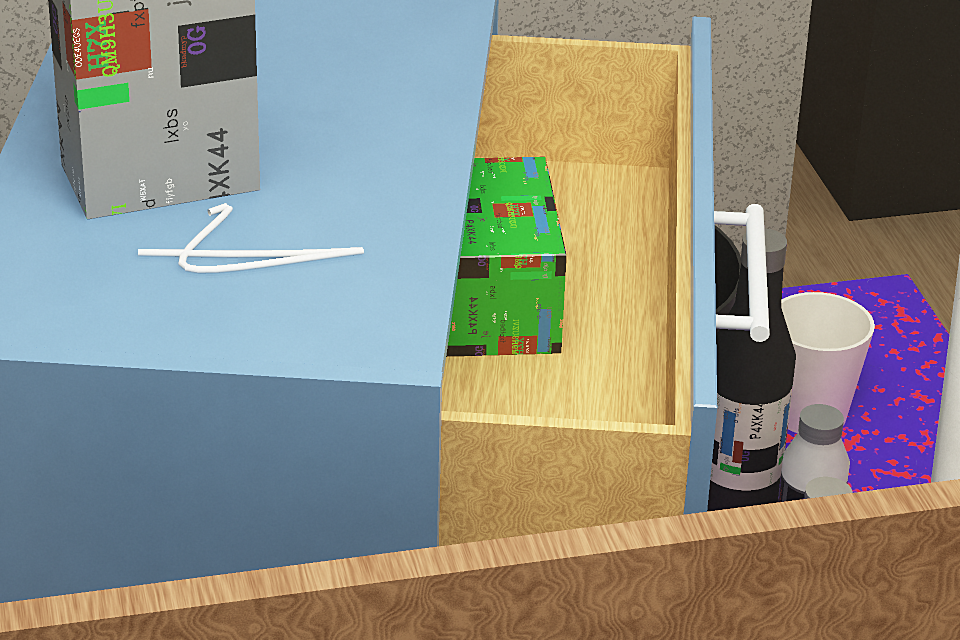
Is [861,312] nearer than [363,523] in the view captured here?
No

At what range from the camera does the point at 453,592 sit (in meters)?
1.153

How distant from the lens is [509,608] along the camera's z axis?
1167 mm

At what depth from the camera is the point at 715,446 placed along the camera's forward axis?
1742 millimetres

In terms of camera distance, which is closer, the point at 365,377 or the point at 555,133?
the point at 365,377

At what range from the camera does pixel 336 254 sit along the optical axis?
1.331 meters

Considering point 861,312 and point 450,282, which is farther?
point 861,312

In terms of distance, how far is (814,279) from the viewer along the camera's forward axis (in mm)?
3753

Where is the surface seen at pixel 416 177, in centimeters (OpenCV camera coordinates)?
(-3.6, -8.1, 140.5)

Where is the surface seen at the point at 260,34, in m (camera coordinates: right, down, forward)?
(-0.137, -0.179, 1.545)

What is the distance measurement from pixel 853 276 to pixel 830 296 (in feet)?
6.268

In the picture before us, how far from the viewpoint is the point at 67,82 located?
1.336 metres

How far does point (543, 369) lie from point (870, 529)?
1.055 feet

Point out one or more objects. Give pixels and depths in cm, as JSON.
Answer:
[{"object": "bottle", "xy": [753, 395], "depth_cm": 170.5}, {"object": "cup", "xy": [826, 350], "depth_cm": 181.6}]

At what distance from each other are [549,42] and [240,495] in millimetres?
467

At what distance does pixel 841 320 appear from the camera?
188.1cm

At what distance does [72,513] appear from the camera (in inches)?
51.12

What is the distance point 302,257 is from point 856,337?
66.8cm
